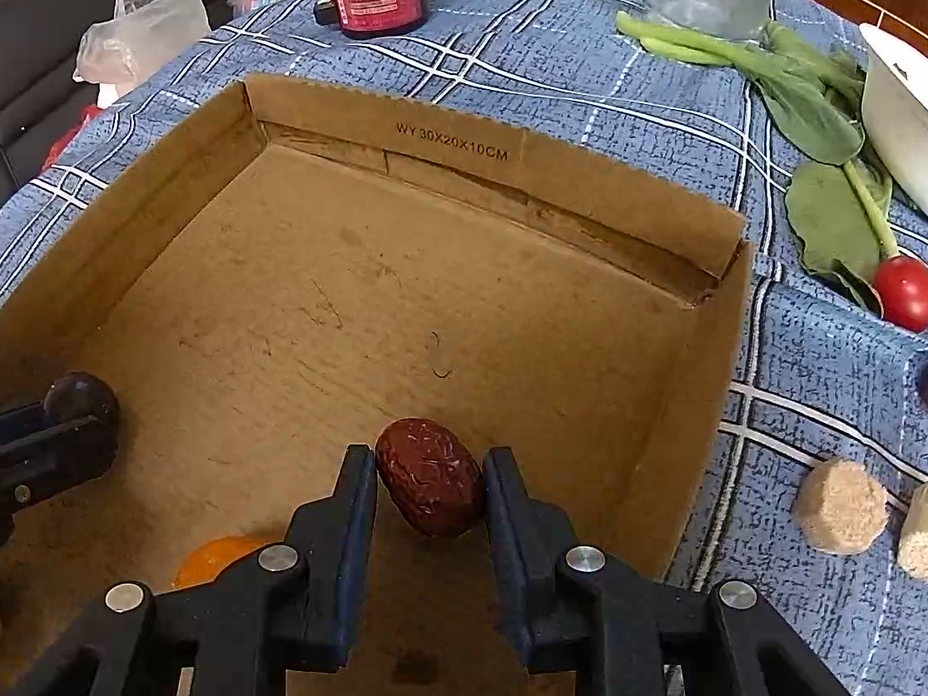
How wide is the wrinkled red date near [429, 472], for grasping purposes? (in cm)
2.1cm
